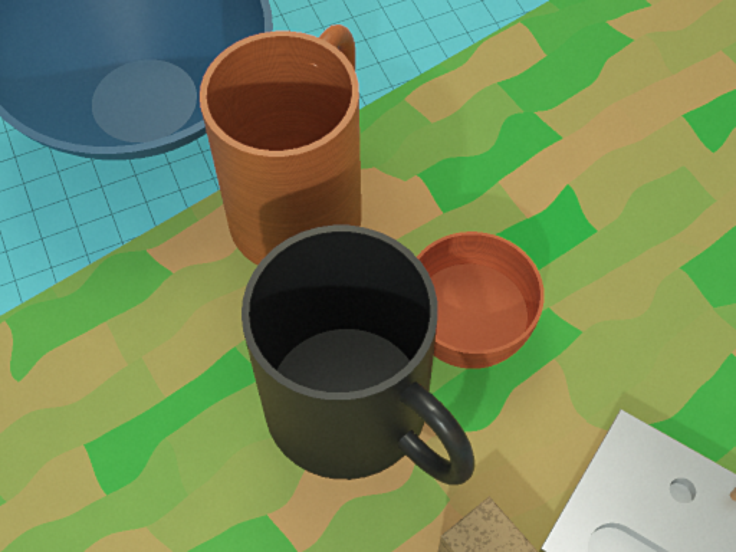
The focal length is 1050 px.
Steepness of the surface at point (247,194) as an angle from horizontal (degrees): 90
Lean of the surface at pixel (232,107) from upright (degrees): 0
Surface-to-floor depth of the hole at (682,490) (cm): 0.8
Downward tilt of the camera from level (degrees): 61
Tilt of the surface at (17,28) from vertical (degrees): 33
